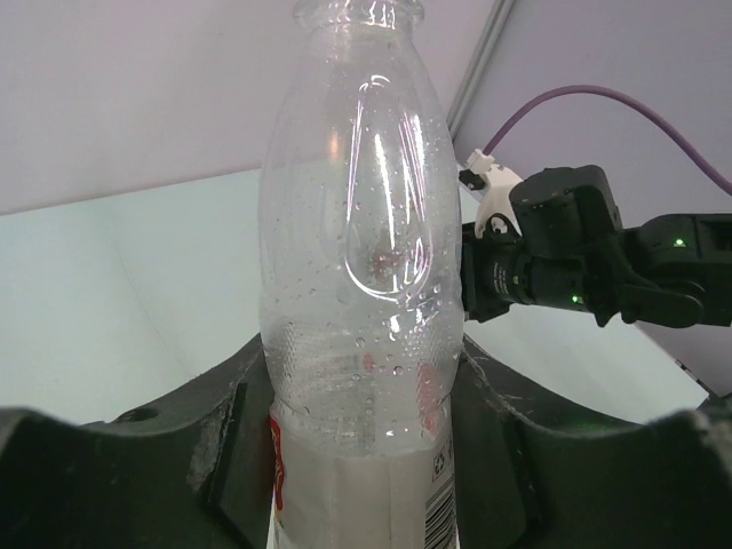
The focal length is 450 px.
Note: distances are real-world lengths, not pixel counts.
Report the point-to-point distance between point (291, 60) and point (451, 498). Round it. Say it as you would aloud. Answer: Sixty-nine centimetres.
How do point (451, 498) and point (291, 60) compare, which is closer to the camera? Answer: Point (451, 498).
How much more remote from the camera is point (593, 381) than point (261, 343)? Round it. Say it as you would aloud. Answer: Fifty-three centimetres.
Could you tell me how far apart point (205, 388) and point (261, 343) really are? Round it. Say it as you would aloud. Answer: Three centimetres.
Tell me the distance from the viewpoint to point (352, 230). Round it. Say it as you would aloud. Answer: Eleven centimetres.
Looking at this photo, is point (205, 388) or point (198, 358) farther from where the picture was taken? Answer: Point (198, 358).
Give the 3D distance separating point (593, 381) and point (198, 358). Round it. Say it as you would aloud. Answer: Fifty-five centimetres.
